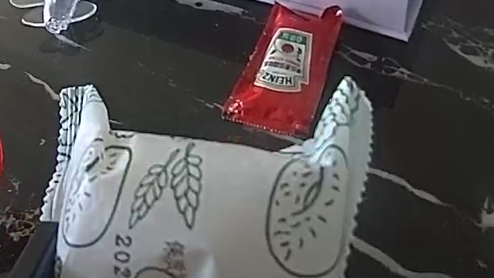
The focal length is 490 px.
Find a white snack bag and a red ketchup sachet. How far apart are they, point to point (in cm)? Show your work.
White snack bag: at (198, 257), depth: about 8.8 cm
Red ketchup sachet: at (277, 93), depth: about 20.3 cm
Gap across the image: about 4.8 cm
Depth gap = 20.3 - 8.8 = 11.5 cm
Distance = sqrt(gap across the image^2 + depth gap^2) = sqrt(4.8^2 + 11.5^2) = 12.5 cm
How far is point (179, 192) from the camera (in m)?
0.095
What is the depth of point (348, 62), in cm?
21.4
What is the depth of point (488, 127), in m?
0.176
